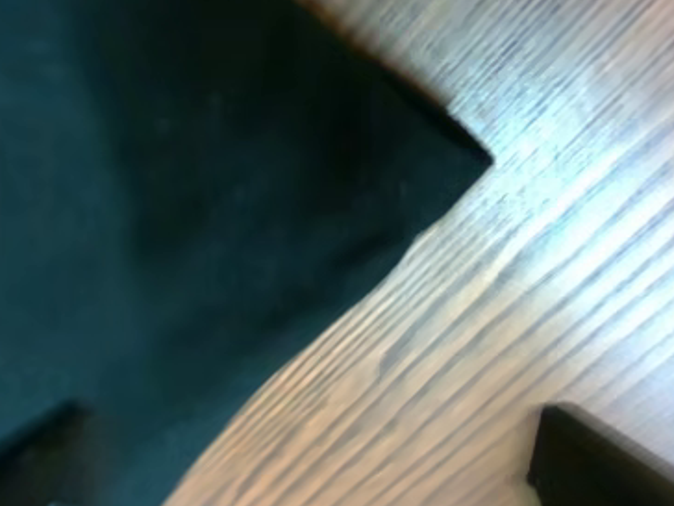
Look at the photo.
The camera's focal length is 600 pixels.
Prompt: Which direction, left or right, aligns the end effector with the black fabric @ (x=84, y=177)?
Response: I'd say left.

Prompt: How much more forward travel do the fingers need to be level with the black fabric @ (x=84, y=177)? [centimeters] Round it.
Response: It's 6 centimeters.

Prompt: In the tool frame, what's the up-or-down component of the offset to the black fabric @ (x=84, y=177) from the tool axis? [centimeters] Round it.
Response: Approximately 2 centimeters up.

